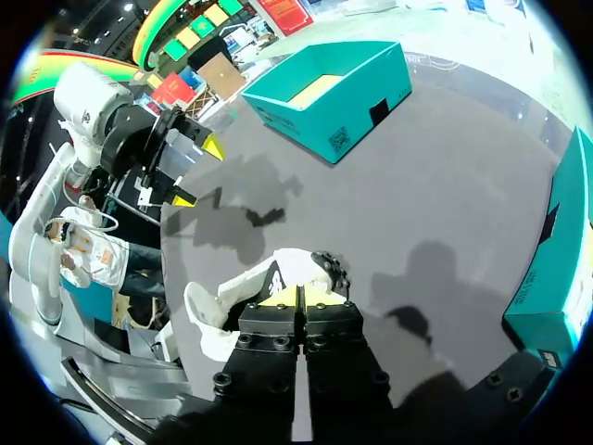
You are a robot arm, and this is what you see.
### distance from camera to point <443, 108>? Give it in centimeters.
Close to 29.8 centimeters.

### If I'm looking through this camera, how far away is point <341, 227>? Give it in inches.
About 12.3 inches from the camera.

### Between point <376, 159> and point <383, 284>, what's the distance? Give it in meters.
0.218 meters

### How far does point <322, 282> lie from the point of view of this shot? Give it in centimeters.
Around 19.5 centimeters.

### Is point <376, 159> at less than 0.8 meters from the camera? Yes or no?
yes

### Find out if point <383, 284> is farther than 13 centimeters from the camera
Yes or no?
yes

